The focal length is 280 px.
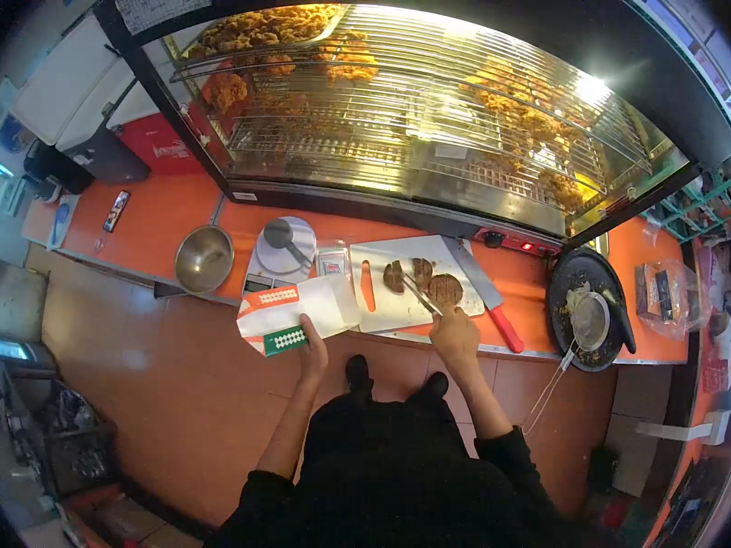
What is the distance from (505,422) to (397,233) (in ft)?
1.565

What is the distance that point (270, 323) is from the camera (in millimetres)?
429

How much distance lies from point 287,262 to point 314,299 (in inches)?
5.52

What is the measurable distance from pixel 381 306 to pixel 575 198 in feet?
1.652

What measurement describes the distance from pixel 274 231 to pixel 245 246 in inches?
6.89

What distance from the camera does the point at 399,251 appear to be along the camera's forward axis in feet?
2.136

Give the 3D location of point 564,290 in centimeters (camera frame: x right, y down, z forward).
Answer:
(51.9, 4.0, 60.2)

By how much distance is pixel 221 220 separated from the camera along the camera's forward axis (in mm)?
698

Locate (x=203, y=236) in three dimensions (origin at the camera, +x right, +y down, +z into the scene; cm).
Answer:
(-41.0, -9.7, 62.5)

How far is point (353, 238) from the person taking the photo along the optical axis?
0.666m

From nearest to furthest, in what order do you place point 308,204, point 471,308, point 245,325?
1. point 245,325
2. point 471,308
3. point 308,204

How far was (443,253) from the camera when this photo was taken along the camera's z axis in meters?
0.654

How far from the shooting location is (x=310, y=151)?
588mm

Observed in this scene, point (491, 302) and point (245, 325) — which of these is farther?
point (491, 302)

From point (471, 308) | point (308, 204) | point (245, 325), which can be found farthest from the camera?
point (308, 204)

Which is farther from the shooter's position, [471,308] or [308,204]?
[308,204]

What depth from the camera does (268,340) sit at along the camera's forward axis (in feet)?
1.365

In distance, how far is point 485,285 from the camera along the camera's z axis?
2.074 feet

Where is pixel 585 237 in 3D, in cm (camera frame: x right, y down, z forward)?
(47.9, -8.6, 47.2)

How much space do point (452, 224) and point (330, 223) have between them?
30.2cm

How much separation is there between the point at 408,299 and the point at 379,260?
110 mm

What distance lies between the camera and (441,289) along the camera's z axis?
623 millimetres
